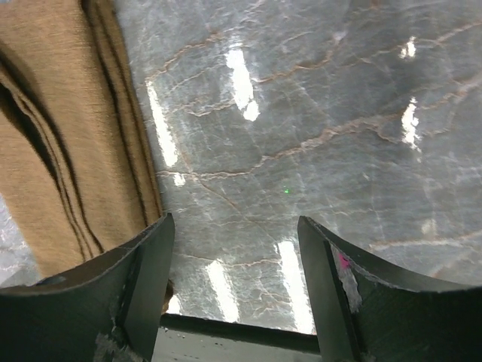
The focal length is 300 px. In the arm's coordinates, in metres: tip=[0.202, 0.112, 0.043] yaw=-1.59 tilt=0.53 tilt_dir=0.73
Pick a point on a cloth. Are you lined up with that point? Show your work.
Cloth: pixel (79, 190)
Where the gripper would land: (256, 191)
Error right in the image ≈ -0.137 m
Error up in the image ≈ -0.021 m
Image right, in the arm's axes = (cos(yaw), sin(yaw)) = (cos(-1.59), sin(-1.59)) = (-0.019, -1.000)
Image up, in the arm's axes = (-sin(yaw), cos(yaw)) = (1.000, -0.019)
Move = error right × image right + error up × image up = -0.137 × (-0.019, -1.000) + (-0.021) × (1.000, -0.019) = (-0.018, 0.137) m
Target = tip + move = (0.202, 0.112) + (-0.018, 0.137) = (0.184, 0.249) m
Length of the move = √((-0.018)² + 0.137²) = 0.138 m
Lined up (within 0.02 m)? 0.138 ≥ 0.02, so no
